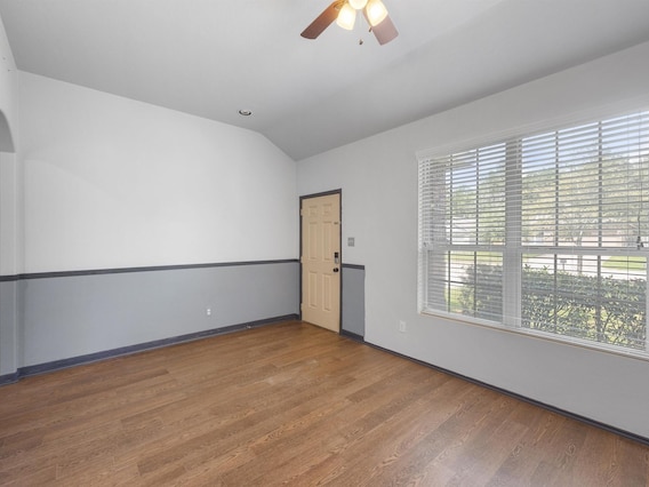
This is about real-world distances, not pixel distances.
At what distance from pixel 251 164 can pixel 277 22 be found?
2536 millimetres

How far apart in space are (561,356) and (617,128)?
1739mm

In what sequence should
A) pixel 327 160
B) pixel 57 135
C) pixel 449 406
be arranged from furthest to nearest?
pixel 327 160 → pixel 57 135 → pixel 449 406

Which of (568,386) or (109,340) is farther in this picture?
(109,340)

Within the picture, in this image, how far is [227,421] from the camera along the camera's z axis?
7.67ft

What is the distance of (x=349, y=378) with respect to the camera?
119 inches

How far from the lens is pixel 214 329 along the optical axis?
4301 millimetres

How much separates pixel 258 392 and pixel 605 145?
133 inches

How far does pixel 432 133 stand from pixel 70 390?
4291 millimetres

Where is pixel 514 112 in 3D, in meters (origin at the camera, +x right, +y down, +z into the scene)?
(1.66, -1.14, 2.68)

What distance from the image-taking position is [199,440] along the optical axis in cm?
212

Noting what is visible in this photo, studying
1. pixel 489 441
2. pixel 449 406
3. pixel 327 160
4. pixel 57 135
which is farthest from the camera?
pixel 327 160

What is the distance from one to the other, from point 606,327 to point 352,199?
287cm

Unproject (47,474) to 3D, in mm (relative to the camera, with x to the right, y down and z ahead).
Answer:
(-1607, 1343, 1815)

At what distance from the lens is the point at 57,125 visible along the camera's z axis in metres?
3.26

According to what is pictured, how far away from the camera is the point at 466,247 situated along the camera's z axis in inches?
120

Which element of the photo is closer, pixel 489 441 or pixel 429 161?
pixel 489 441

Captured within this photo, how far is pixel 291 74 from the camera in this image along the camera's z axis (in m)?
3.03

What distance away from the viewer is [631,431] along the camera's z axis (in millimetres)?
2106

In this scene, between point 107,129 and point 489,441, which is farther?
point 107,129

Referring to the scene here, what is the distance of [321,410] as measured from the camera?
247cm

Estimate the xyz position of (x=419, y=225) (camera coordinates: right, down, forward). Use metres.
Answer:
(1.06, -0.20, 3.42)

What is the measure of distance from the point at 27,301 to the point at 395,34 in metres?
4.05
